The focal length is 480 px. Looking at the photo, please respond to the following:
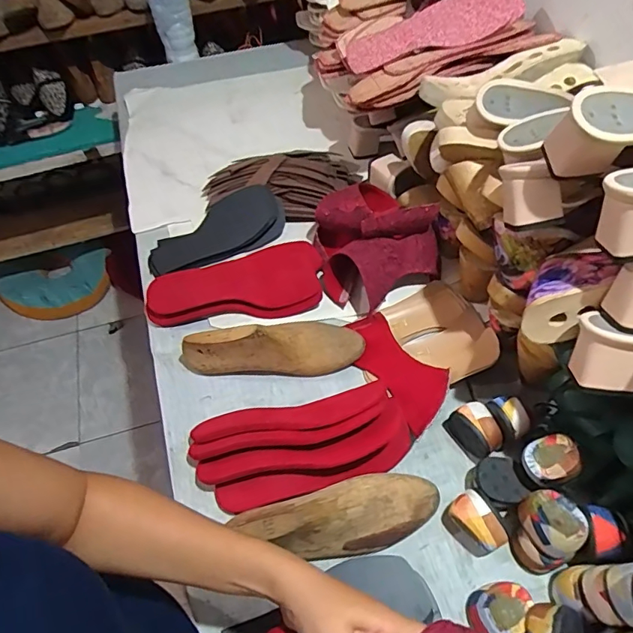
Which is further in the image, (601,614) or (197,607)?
(197,607)

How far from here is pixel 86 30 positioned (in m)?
1.17

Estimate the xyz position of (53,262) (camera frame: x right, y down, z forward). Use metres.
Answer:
(-0.973, -0.198, 1.768)

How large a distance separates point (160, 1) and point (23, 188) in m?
1.06

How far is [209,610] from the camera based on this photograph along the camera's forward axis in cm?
50.2

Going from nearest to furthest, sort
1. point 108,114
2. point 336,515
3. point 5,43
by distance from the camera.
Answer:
point 336,515, point 5,43, point 108,114

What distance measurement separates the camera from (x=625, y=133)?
39.9cm

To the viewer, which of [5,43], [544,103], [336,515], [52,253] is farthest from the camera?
[52,253]

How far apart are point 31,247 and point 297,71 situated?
1.10 metres

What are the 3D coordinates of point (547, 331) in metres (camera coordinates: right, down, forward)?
(0.231, 0.015, 0.476)

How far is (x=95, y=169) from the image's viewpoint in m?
1.87

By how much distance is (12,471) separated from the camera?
317 mm

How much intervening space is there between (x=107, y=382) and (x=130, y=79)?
0.91 m

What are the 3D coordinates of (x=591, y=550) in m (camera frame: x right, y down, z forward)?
(0.280, 0.238, 0.486)

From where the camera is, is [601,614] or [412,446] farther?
[412,446]

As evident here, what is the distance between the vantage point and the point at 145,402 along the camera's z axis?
5.026ft

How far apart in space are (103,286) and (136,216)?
0.97 meters

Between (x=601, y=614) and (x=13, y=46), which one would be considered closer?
(x=601, y=614)

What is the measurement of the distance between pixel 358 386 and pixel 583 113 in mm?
393

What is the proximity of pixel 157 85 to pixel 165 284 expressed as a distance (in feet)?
2.05

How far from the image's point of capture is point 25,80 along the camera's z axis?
1.24m

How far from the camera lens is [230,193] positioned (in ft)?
2.65

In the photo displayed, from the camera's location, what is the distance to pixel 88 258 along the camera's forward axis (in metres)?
1.80
